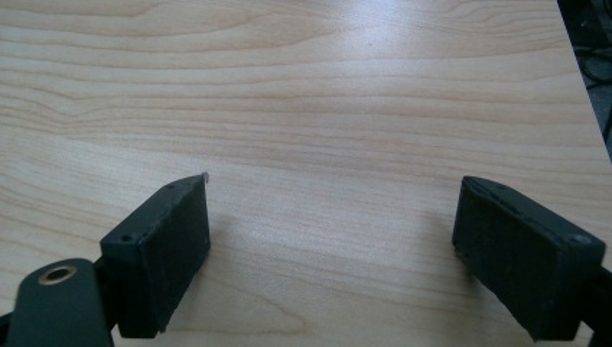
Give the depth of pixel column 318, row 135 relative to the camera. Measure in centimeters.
Estimated at 14.3cm.
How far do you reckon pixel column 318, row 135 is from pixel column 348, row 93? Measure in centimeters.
I'd say 2.8cm.
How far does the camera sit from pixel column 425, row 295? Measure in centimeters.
11.6cm, roughly.
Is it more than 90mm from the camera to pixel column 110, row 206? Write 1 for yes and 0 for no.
1
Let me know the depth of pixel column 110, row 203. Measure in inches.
It's 5.1in away.
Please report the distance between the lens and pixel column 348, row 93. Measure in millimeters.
151mm from the camera.
